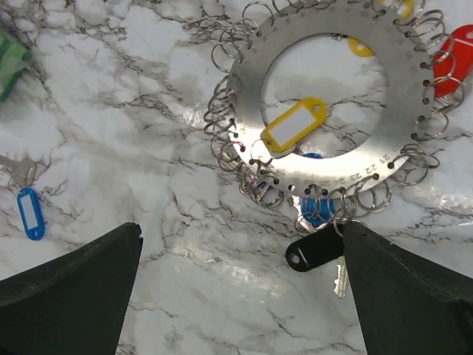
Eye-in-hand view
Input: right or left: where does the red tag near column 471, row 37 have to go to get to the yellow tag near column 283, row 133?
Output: left
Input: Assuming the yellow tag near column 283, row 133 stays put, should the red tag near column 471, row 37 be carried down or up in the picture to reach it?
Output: down
